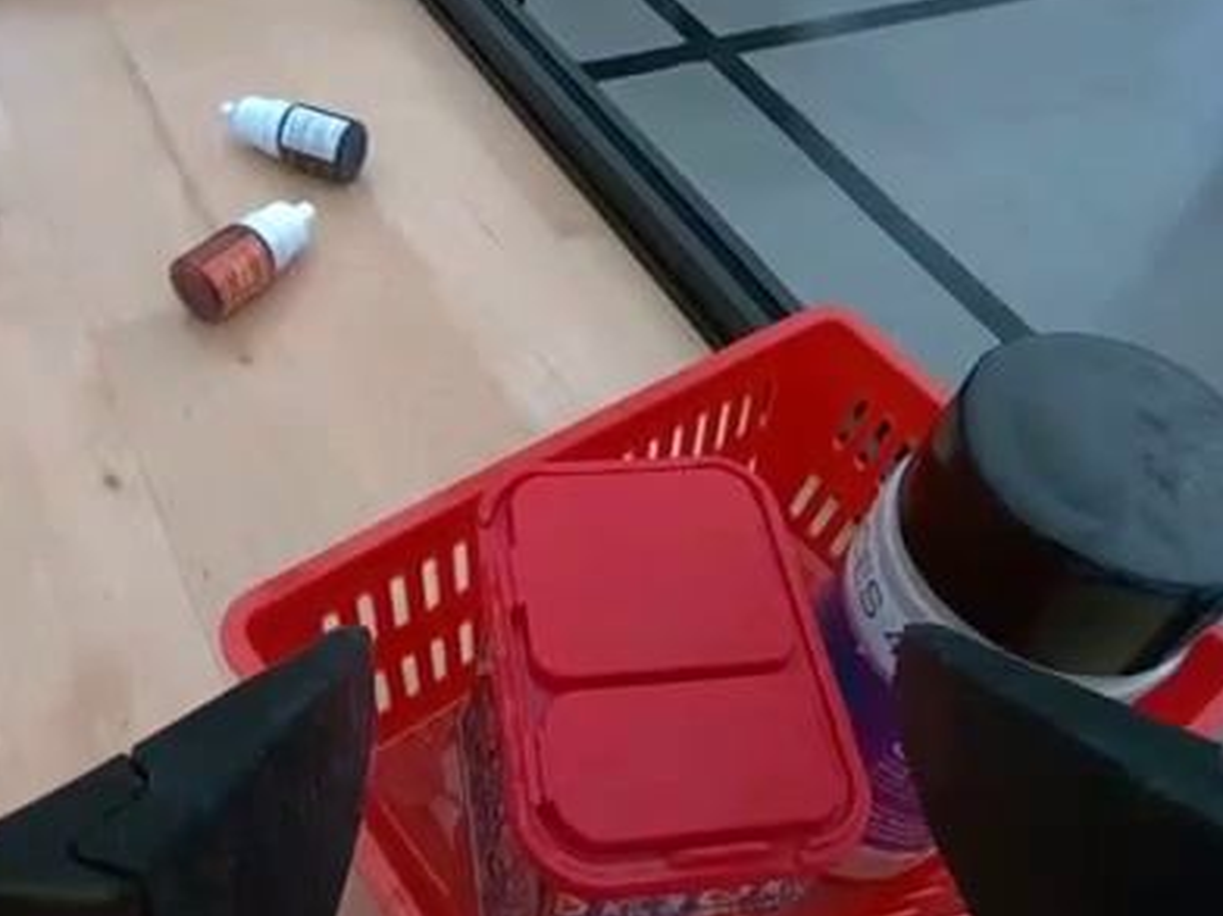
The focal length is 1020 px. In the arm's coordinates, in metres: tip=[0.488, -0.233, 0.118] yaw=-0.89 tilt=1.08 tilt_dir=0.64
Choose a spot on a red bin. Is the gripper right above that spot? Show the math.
Red bin: at (783, 439)
Where the gripper would land: (599, 776)
Offset right in the picture ≈ 0.053 m
Offset up in the picture ≈ 0.109 m
Picture right, in the arm's axes = (cos(yaw), sin(yaw)) = (cos(-0.89), sin(-0.89)) = (0.629, -0.777)
Picture up, in the arm's axes = (-sin(yaw), cos(yaw)) = (0.777, 0.629)
Move = offset right × picture right + offset up × picture up = 0.053 × (0.629, -0.777) + 0.109 × (0.777, 0.629) = (0.118, 0.027) m
Target = tip + move = (0.488, -0.233) + (0.118, 0.027) = (0.606, -0.206) m
Distance to move = √(0.118² + 0.027²) = 0.121 m
Lined up (within 0.02 m)? 0.121 ≥ 0.02, so no
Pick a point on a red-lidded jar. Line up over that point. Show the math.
Red-lidded jar: at (670, 661)
Where the gripper would land: (599, 776)
Offset right in the picture ≈ 0.010 m
Offset up in the picture ≈ 0.017 m
Picture right, in the arm's axes = (cos(yaw), sin(yaw)) = (cos(-0.89), sin(-0.89)) = (0.629, -0.777)
Picture up, in the arm's axes = (-sin(yaw), cos(yaw)) = (0.777, 0.629)
Move = offset right × picture right + offset up × picture up = 0.010 × (0.629, -0.777) + 0.017 × (0.777, 0.629) = (0.019, 0.003) m
Target = tip + move = (0.488, -0.233) + (0.019, 0.003) = (0.507, -0.230) m
Distance to move = √(0.019² + 0.003²) = 0.019 m
Already lined up (within 0.02 m)? 0.019 < 0.02, so yes
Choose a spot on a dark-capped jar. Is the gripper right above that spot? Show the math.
Dark-capped jar: at (1080, 520)
Where the gripper would land: (599, 776)
Offset right in the picture ≈ 0.056 m
Offset up in the picture ≈ 0.022 m
Picture right, in the arm's axes = (cos(yaw), sin(yaw)) = (cos(-0.89), sin(-0.89)) = (0.629, -0.777)
Picture up, in the arm's axes = (-sin(yaw), cos(yaw)) = (0.777, 0.629)
Move = offset right × picture right + offset up × picture up = 0.056 × (0.629, -0.777) + 0.022 × (0.777, 0.629) = (0.052, -0.030) m
Target = tip + move = (0.488, -0.233) + (0.052, -0.030) = (0.540, -0.263) m
Distance to move = √(0.052² + (-0.030)²) = 0.060 m
Lined up (within 0.02 m)? 0.060 ≥ 0.02, so no
